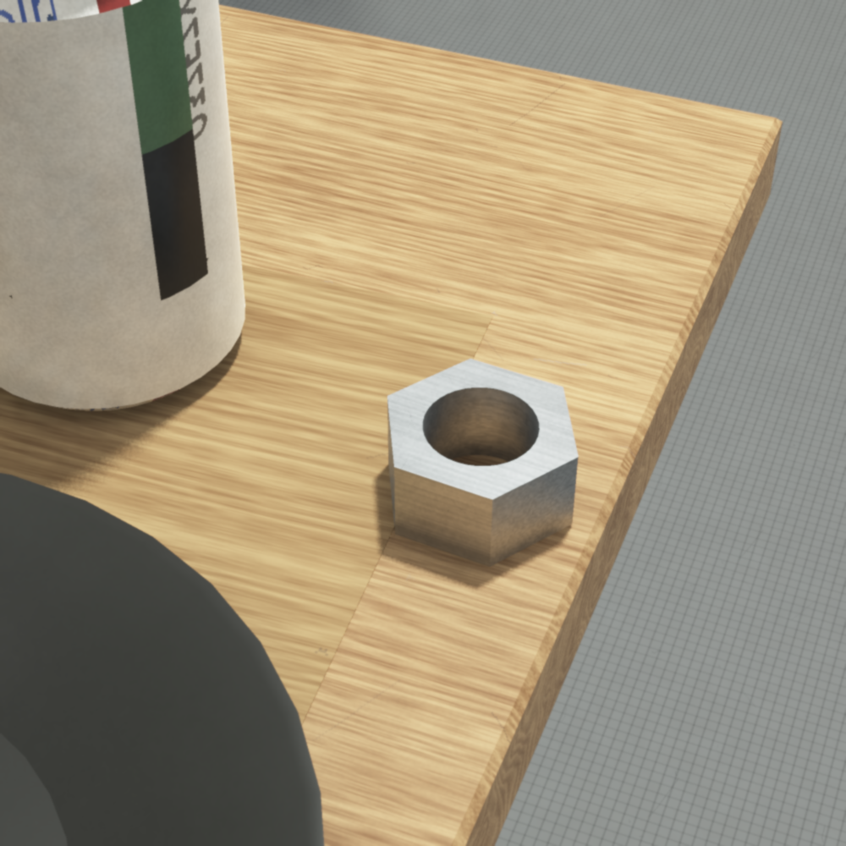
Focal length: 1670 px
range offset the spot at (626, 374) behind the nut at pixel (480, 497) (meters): 0.06
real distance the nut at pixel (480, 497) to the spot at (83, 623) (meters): 0.08
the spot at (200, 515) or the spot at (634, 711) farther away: spot at (634, 711)
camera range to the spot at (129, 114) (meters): 0.33
